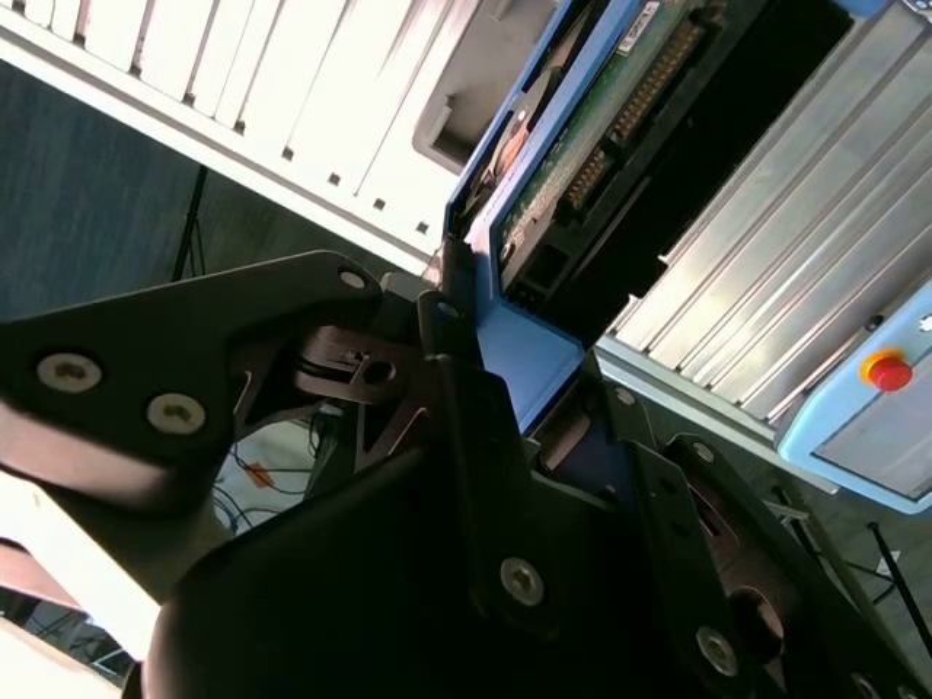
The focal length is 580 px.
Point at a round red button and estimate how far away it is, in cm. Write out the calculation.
Pixel: (891, 374)
Edge pixels: (877, 387), (902, 361)
Size in pixels = √((902 − 877)² + (387 − 361)²) = 36 px
True size ≈ 2.9 cm
Distance from the camera = focal length × true size / size in pixels = 580 × 2.9 / 36 = 46.7 cm
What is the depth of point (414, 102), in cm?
42.7
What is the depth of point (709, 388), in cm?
56.0
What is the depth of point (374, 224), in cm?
48.0
